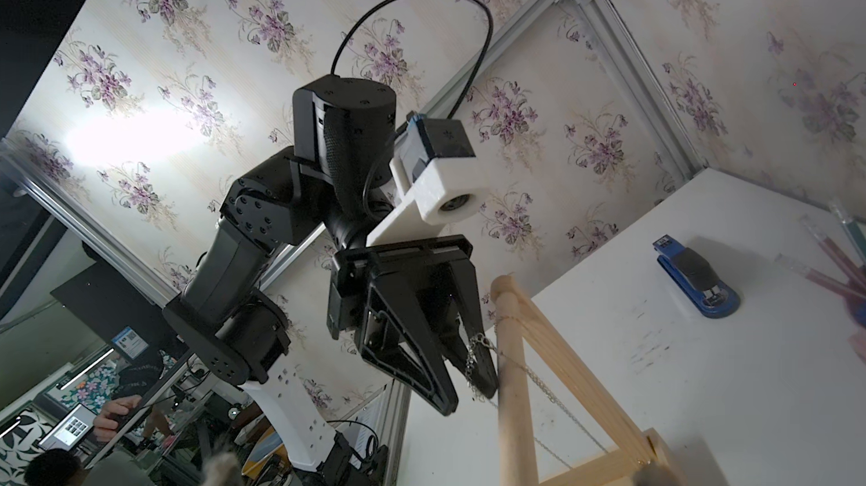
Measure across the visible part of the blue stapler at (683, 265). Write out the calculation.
Actual span: about 13.3 cm
Edges: (659, 238), (729, 315)
Span in pixels = sqrt((729 - 659)^2 + (315 - 238)^2) = 104 px
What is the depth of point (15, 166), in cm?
79.0
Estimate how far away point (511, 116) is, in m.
0.74
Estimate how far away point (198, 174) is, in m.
0.82
